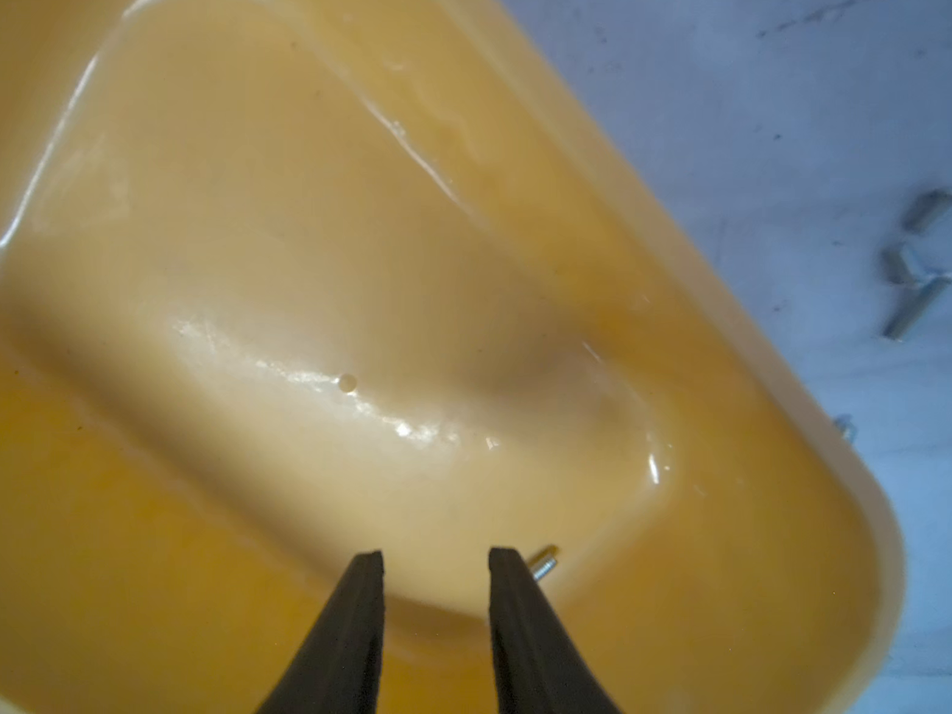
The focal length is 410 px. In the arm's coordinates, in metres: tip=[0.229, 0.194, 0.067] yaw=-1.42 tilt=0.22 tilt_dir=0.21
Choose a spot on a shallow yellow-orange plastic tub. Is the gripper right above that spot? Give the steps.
Shallow yellow-orange plastic tub: at (284, 301)
Where the gripper would land: (437, 455)
Error right in the picture ~ -0.050 m
Error up in the picture ~ 0.052 m
Picture right, in the arm's axes = (cos(yaw), sin(yaw)) = (cos(-1.42), sin(-1.42)) = (0.150, -0.989)
Picture up, in the arm's axes = (-sin(yaw), cos(yaw)) = (0.989, 0.150)
Move = error right * picture right + error up * picture up = -0.050 * (0.150, -0.989) + 0.052 * (0.989, 0.150) = (0.044, 0.057) m
Goal = tip + move = (0.229, 0.194) + (0.044, 0.057) = (0.273, 0.251) m
Length of the move = sqrt(0.044**2 + 0.057**2) = 0.072 m
Lined up (within 0.02 m)? 0.072 >= 0.02, so no
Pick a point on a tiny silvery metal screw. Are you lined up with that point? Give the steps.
Tiny silvery metal screw: at (917, 306)
Where the gripper would land: (437, 455)
Error right in the picture ~ 0.158 m
Error up in the picture ~ 0.052 m
Picture right, in the arm's axes = (cos(yaw), sin(yaw)) = (cos(-1.42), sin(-1.42)) = (0.150, -0.989)
Picture up, in the arm's axes = (-sin(yaw), cos(yaw)) = (0.989, 0.150)
Move = error right * picture right + error up * picture up = 0.158 * (0.150, -0.989) + 0.052 * (0.989, 0.150) = (0.075, -0.148) m
Goal = tip + move = (0.229, 0.194) + (0.075, -0.148) = (0.304, 0.046) m
Length of the move = sqrt(0.075**2 + (-0.148)**2) = 0.166 m
Lined up (within 0.02 m)? 0.166 >= 0.02, so no
